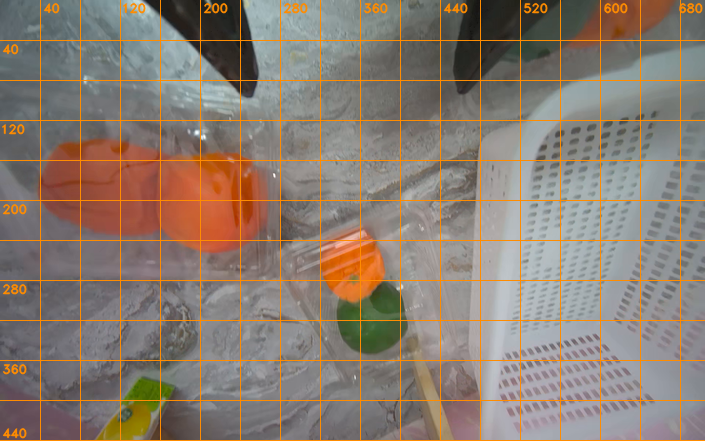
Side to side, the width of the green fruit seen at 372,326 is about 7 centimeters.
